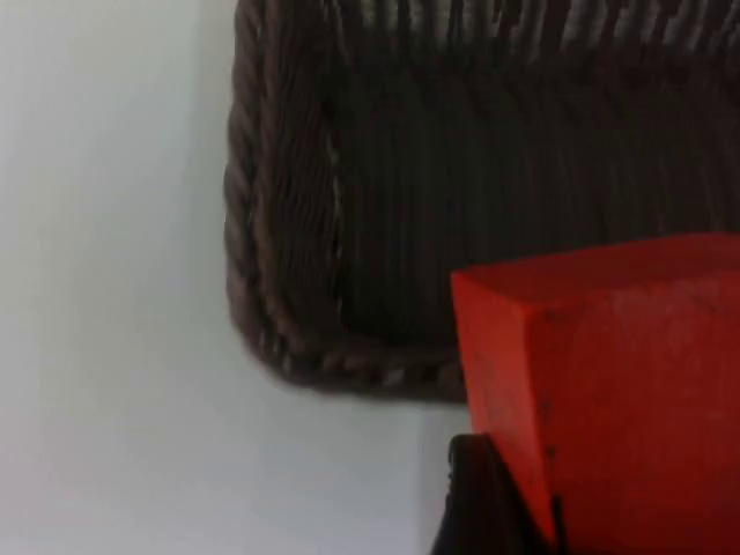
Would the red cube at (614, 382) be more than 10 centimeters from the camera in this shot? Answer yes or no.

no

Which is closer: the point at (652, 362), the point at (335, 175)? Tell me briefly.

The point at (652, 362) is nearer.

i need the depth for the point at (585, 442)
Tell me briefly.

Its depth is about 8.4 centimeters.

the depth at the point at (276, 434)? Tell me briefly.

That's 26.8 centimeters.

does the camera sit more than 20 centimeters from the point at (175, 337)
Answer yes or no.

yes

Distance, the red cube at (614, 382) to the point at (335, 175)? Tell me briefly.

Looks like 21.6 centimeters.

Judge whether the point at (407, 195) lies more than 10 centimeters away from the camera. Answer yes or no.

yes

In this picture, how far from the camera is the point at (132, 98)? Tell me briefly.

Approximately 30.5 centimeters.

